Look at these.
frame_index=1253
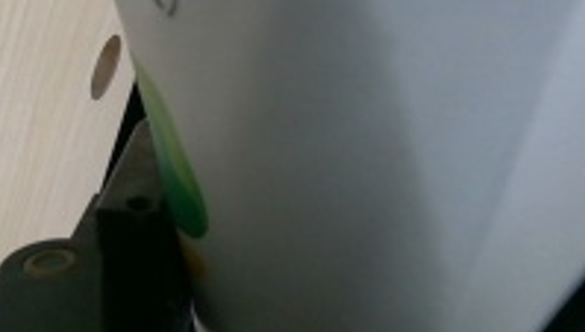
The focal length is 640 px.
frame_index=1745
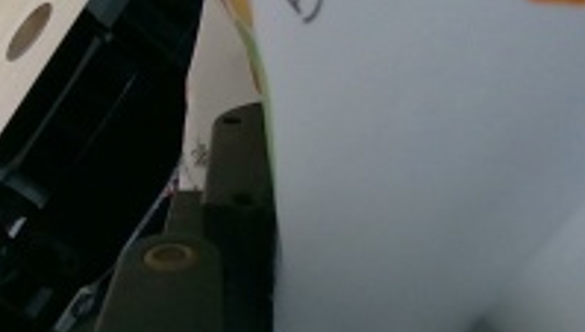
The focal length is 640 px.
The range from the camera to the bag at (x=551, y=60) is 4.9 cm.
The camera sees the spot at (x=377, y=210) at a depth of 6.7 cm.
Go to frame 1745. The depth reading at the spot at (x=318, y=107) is 6.7 cm.
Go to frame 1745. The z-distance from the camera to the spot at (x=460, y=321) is 6.9 cm.
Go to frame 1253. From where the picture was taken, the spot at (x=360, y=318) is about 6.9 cm away.
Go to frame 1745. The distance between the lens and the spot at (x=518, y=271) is 6.2 cm.
